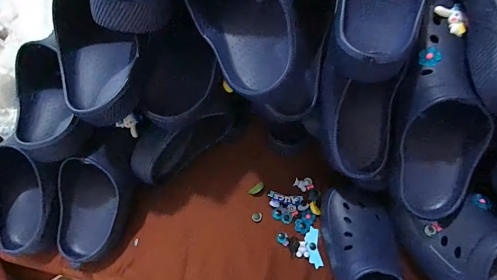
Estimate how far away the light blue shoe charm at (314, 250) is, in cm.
50.6
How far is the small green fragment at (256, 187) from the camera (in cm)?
54.6
